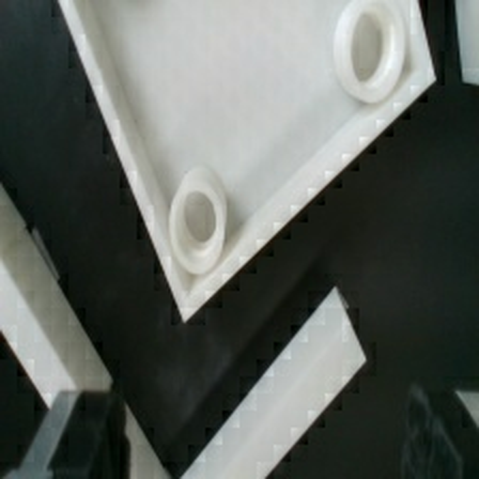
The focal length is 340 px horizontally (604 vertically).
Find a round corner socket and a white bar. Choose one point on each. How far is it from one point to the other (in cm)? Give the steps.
Round corner socket: at (197, 255), depth ~ 20.4 cm
White bar: at (326, 351), depth ~ 21.6 cm
Offset across the image ~ 8.8 cm
Depth offset = 21.6 - 20.4 = 1.2 cm
Distance = sqrt(offset across the image**2 + depth offset**2) = sqrt(8.8**2 + 1.2**2) = 8.9 cm
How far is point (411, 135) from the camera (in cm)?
22.0
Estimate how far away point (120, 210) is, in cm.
22.3
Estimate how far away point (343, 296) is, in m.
0.236
